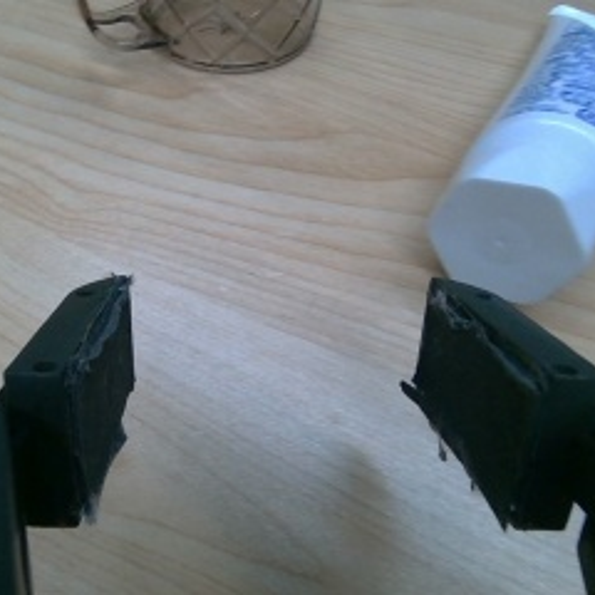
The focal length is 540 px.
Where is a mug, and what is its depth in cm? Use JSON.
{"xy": [224, 35], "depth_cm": 19.5}
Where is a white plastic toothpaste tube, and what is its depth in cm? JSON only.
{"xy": [526, 211], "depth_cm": 11.9}
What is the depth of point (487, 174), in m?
0.122
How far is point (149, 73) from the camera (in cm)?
20.6
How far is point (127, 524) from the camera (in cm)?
11.4
